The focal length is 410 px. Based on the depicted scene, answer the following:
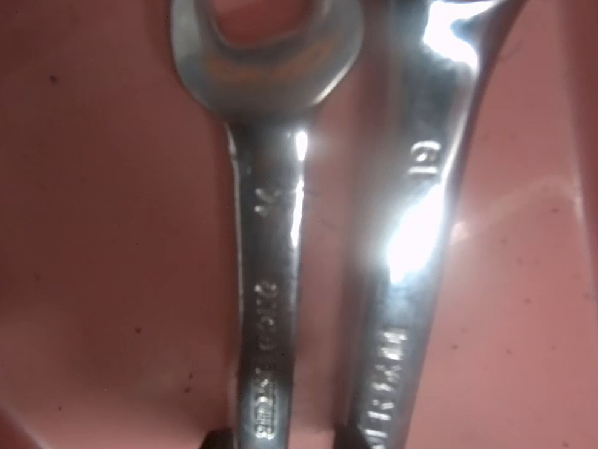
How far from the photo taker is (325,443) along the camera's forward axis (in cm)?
10.9

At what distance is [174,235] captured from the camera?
0.274 feet

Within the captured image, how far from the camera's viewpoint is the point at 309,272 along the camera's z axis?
3.50 inches

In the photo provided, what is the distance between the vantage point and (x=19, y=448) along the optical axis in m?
0.10

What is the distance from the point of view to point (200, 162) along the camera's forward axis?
0.255 ft

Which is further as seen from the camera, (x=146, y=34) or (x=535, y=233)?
(x=535, y=233)

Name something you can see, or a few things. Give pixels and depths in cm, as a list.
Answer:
- larger wrench (424, 188): 7.7 cm
- smaller open-ended wrench (271, 239): 8.1 cm

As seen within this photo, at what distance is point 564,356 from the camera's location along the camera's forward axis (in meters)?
0.11

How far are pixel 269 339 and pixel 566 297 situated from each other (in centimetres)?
7.0

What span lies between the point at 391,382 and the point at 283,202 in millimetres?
46

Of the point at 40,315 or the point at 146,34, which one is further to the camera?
the point at 40,315

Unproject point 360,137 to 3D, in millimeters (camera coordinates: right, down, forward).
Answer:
(12, -16, 77)

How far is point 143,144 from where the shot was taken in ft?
0.25

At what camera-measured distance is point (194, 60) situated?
0.07 m

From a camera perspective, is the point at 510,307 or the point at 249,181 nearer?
the point at 249,181

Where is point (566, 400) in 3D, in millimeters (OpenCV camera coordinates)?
(71, 43, 113)

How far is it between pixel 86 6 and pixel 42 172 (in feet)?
0.10

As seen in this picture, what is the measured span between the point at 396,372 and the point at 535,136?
0.177 feet
